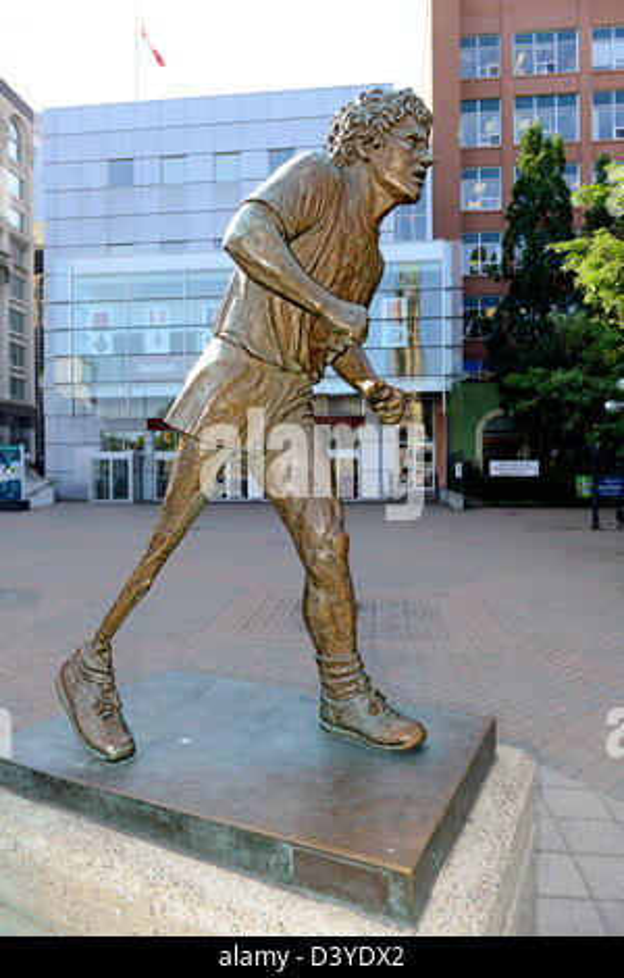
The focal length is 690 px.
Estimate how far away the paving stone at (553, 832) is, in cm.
292.7
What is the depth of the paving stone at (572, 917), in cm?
235.4
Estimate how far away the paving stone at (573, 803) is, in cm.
321.3
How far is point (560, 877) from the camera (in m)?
2.627
